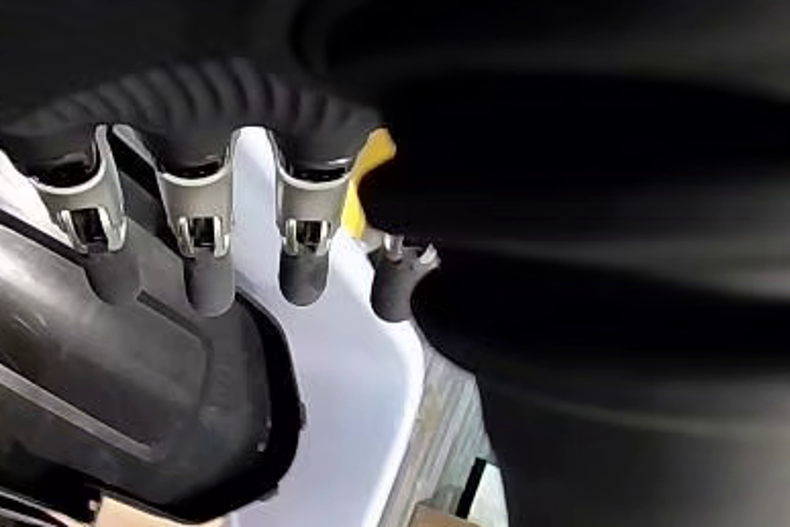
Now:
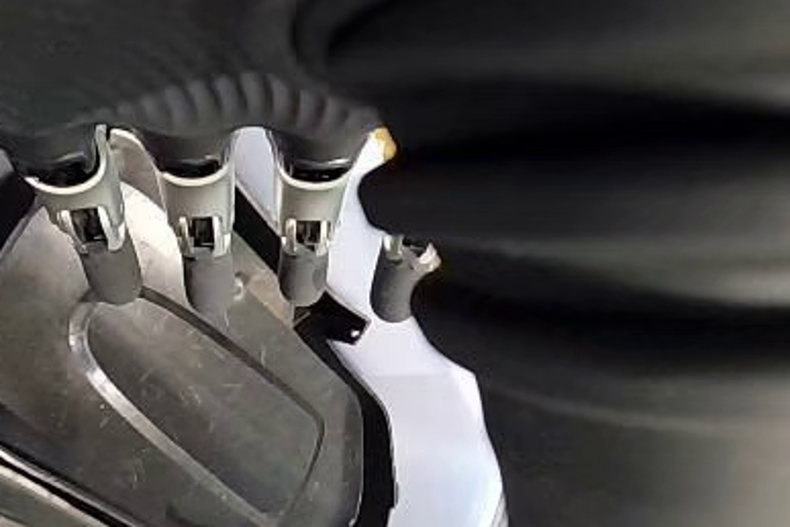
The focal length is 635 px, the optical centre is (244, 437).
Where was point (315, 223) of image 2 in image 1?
on the gripper
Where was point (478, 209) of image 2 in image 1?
on the gripper
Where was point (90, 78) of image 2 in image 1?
on the gripper
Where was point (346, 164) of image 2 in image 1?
on the gripper
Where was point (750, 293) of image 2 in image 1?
on the gripper
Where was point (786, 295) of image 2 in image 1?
on the gripper
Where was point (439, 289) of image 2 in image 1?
on the gripper
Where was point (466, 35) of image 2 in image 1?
on the gripper
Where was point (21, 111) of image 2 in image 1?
on the gripper
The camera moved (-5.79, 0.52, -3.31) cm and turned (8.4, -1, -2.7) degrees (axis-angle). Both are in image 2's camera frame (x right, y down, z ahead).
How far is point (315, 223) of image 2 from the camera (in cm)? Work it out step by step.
Match in image 1: it moves with the camera, so can't triangulate
Estimated depth ~ 15.7 cm
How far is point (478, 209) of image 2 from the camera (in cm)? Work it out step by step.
Match in image 1: it moves with the camera, so can't triangulate
Estimated depth ~ 5.5 cm
